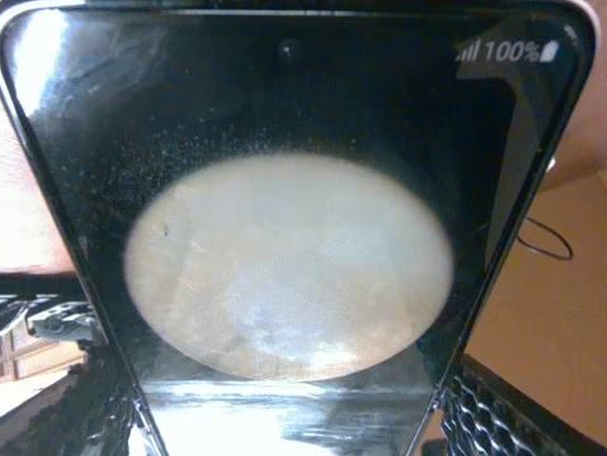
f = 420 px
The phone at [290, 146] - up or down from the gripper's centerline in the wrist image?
up
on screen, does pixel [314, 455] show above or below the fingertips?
below
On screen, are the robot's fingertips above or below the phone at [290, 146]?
below
